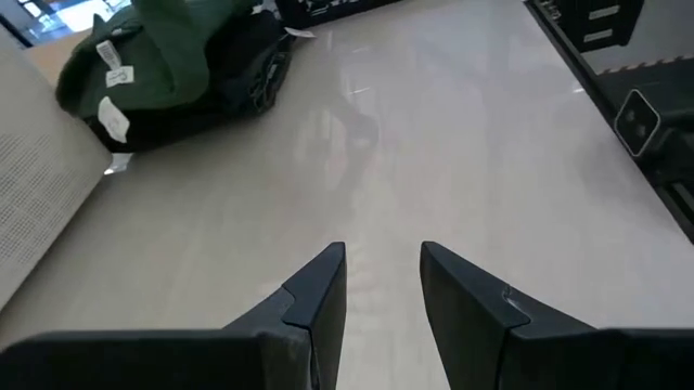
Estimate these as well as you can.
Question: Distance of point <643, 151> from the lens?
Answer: 28.1 cm

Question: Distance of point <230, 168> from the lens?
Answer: 45.7 cm

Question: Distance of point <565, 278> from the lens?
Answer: 25.4 cm

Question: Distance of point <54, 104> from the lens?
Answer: 42.7 cm

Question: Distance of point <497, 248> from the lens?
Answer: 28.4 cm

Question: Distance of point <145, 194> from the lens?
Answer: 47.1 cm

